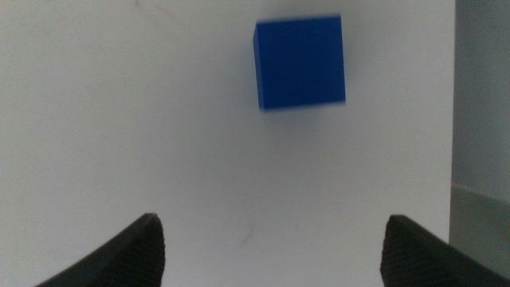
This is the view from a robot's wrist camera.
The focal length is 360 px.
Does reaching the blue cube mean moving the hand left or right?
I'd say right.
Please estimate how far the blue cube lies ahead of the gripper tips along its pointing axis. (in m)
0.119 m.
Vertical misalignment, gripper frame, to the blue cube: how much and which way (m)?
Nudge it 0.049 m up.
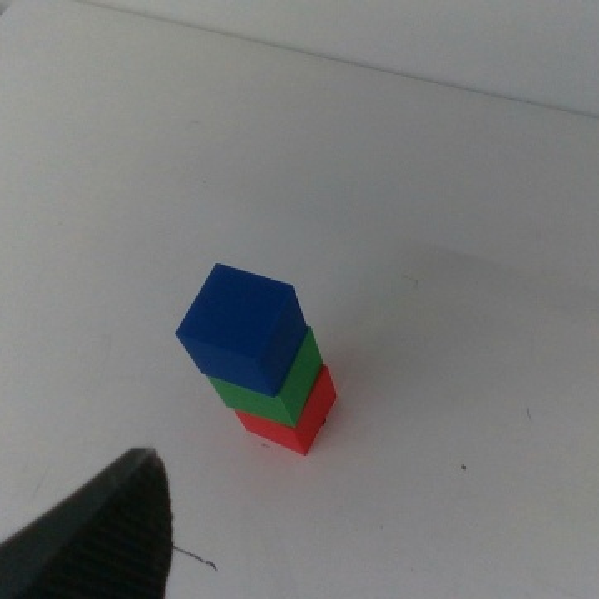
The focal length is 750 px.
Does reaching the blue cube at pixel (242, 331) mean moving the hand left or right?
I'd say left.
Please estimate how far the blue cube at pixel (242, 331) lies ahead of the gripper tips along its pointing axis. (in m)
0.277 m.
